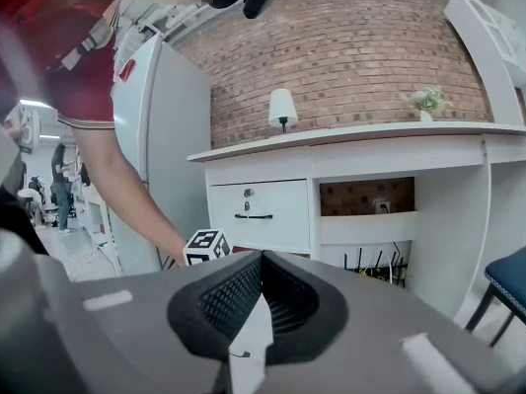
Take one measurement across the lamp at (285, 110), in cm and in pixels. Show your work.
Physical size ≈ 13.3 cm
Edges: (269, 110), (295, 110)
Size in the image = 295 - 269 = 26 px
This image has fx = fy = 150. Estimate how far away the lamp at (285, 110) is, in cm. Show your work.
Depth = focal length * physical size / size in the image = 150 * 13.3 / 26 = 76.7 cm
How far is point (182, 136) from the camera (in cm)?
79.1
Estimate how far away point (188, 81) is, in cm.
81.4
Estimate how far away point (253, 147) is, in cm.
34.3
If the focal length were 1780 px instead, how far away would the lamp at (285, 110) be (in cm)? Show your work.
Depth = focal length * physical size / size in the image = 1780 * 13.3 / 26 = 910.5 cm
